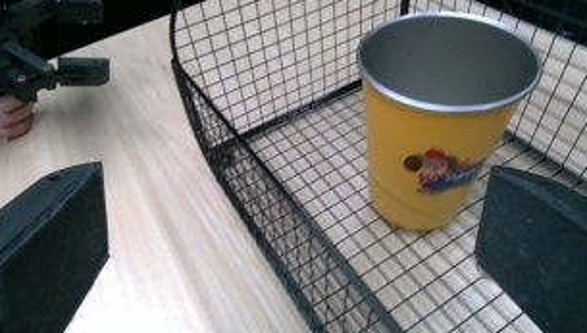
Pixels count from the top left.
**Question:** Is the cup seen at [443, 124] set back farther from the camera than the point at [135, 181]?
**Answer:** No

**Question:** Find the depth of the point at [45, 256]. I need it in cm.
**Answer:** 6.5cm

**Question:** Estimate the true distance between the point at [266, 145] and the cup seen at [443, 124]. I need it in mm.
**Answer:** 178mm

